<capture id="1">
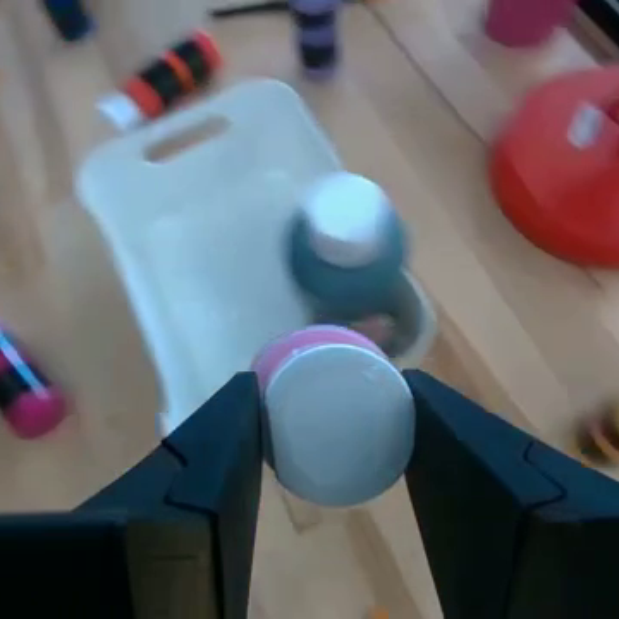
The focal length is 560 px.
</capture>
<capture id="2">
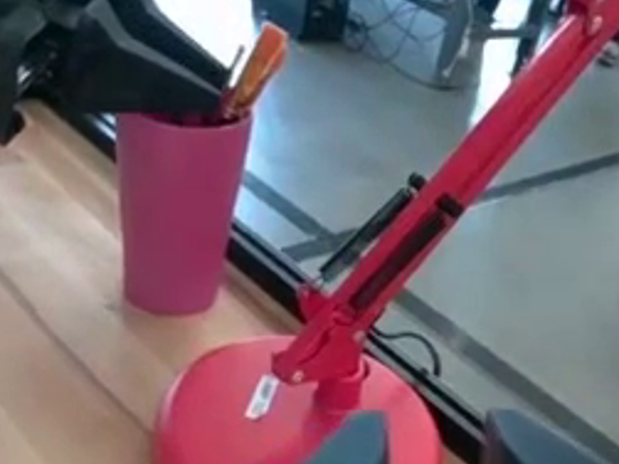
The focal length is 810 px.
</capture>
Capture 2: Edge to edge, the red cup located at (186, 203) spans 7 centimetres.
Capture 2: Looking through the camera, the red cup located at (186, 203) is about 45 centimetres away.
